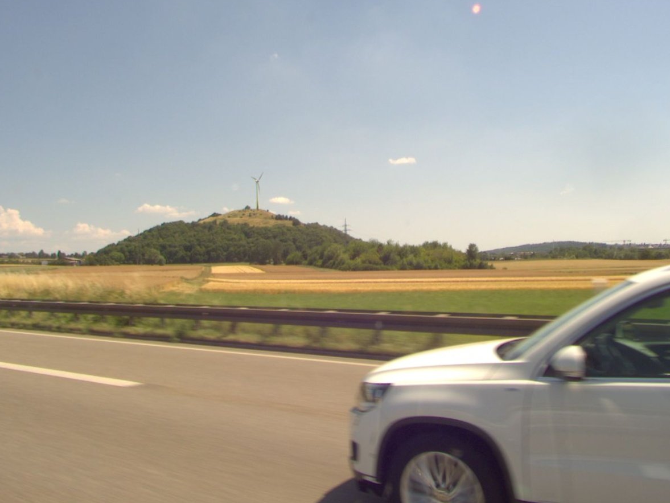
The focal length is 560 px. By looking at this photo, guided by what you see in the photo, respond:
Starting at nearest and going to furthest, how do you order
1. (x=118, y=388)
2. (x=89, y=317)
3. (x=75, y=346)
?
(x=118, y=388) → (x=75, y=346) → (x=89, y=317)

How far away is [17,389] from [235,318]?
18.6 ft

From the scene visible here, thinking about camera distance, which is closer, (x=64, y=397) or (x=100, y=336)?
(x=64, y=397)

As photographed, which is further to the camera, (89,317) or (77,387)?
(89,317)

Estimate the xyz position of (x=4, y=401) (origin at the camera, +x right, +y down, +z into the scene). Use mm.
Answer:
(-4051, 1776, 6984)

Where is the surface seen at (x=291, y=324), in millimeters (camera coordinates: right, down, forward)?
(-939, 1534, 12168)

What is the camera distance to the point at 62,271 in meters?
27.4

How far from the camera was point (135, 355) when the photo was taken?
11.2 metres

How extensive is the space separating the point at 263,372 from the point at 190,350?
347 cm

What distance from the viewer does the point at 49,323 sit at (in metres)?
17.2

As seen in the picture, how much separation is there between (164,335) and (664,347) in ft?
42.3

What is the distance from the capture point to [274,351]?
11811 millimetres

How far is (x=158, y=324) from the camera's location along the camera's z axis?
50.3 feet

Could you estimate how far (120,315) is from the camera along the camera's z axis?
16453 mm

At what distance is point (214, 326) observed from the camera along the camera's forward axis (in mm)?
14424

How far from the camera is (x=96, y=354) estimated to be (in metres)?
11.4

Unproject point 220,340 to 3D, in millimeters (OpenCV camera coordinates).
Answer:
(-2646, 1990, 13025)

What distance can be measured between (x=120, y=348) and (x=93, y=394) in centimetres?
511

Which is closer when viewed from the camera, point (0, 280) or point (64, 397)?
point (64, 397)

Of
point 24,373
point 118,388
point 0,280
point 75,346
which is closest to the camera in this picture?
point 118,388

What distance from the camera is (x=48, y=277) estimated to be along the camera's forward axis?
1145 inches

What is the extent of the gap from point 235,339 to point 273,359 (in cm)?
257

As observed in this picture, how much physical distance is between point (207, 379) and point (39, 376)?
2.67 meters
